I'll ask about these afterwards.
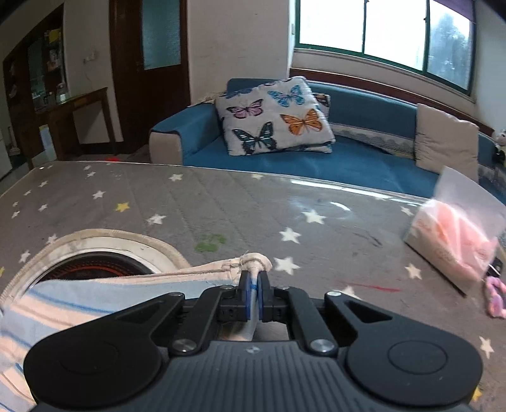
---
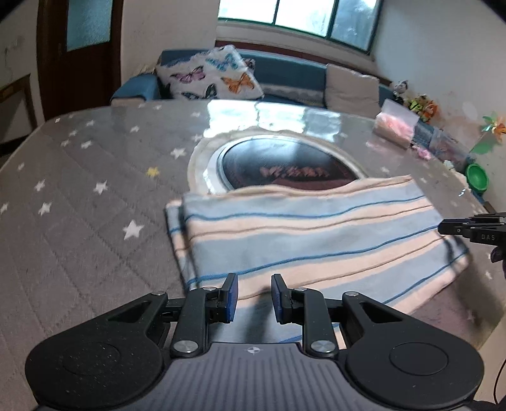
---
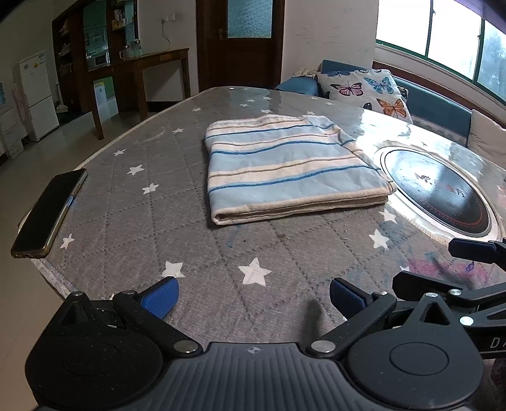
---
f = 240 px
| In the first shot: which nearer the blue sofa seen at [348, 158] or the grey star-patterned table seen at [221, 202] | the grey star-patterned table |
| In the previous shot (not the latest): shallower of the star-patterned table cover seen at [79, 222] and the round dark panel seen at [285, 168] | the star-patterned table cover |
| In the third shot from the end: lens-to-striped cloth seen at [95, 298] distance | 15 centimetres |
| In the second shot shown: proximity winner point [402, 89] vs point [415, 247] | point [415, 247] |
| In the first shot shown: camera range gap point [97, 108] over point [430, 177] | 74 centimetres |
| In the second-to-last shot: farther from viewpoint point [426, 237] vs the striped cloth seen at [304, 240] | point [426, 237] |
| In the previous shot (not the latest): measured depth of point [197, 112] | 47 centimetres |
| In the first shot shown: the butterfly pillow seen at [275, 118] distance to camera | 123 centimetres |
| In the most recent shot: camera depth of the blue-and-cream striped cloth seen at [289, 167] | 26 centimetres |
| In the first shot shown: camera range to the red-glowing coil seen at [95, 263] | 24 centimetres |
